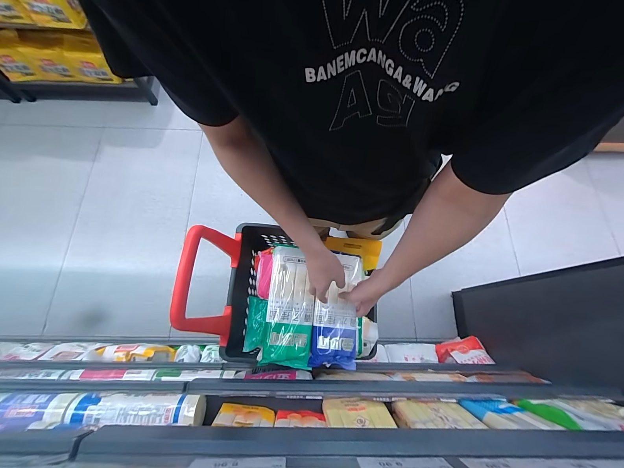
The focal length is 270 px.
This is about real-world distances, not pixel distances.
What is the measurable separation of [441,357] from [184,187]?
1.61 m

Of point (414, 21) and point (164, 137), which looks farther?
point (164, 137)

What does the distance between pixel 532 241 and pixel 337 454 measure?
201.0 cm

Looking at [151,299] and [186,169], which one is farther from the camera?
[186,169]

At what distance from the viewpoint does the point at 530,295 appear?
1.02 meters

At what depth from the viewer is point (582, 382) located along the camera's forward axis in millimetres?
710

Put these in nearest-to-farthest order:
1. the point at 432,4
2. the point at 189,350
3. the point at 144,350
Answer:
the point at 432,4, the point at 144,350, the point at 189,350

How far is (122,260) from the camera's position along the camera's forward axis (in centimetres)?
148.0

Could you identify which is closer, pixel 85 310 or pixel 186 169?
pixel 85 310

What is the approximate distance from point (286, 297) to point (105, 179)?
1616 millimetres

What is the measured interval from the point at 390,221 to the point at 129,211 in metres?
1.54

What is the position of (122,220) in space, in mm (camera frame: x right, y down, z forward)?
(-1080, -80, 1519)

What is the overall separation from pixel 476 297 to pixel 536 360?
43.0 cm

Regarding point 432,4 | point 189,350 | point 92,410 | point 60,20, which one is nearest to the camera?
point 432,4

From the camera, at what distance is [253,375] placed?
0.79 metres

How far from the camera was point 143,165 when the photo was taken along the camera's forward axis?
5.372ft

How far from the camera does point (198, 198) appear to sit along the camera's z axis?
1.59 m

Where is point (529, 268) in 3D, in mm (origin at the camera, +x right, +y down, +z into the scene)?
(1284, 203, 1575)

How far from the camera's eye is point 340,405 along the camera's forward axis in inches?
22.33

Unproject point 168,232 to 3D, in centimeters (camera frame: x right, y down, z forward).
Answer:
(-85.0, -0.8, 158.0)

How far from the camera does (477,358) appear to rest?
108.1cm

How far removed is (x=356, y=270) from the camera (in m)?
0.71

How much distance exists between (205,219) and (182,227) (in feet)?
0.44
